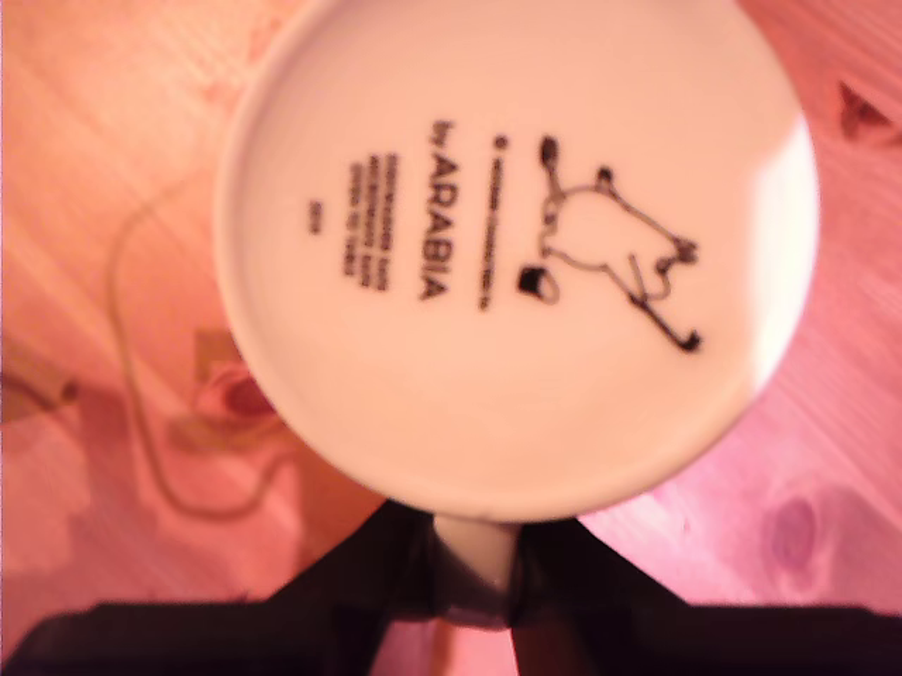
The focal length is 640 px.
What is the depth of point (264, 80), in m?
0.076
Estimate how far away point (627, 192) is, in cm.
7.3
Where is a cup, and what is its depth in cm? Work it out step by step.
Location: (517, 224)
Endpoints: (223, 295), (805, 295)
Size in the image = 805 - 223 = 582 px
Actual size ~ 6.7 cm
Depth = focal length * actual size / size in the image = 640 * 6.7 / 582 = 7.4 cm
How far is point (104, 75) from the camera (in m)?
0.243
